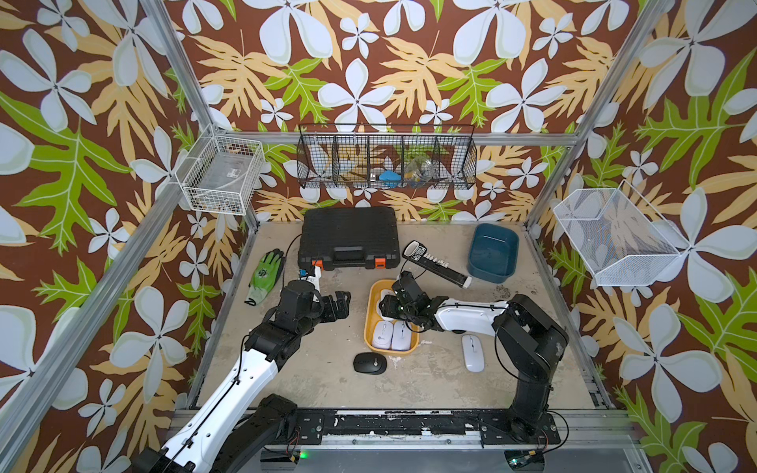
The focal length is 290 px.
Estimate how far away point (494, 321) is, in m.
0.518
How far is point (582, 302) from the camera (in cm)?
95.1
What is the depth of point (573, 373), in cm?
85.6
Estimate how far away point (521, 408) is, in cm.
62.6
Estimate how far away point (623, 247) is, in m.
0.788
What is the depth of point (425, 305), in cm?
72.7
